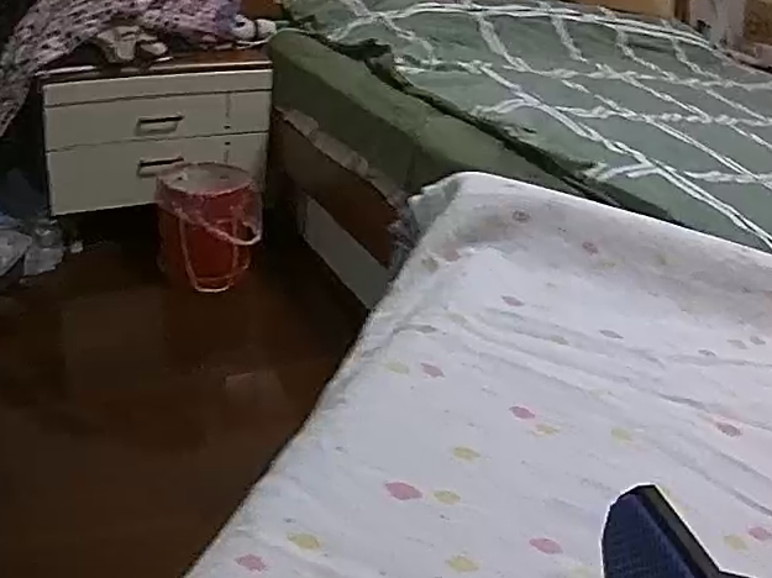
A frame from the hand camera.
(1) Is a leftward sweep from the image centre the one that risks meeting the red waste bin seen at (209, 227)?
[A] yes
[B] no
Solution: [A]
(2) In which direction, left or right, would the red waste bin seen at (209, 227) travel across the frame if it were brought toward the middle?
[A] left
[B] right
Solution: [B]
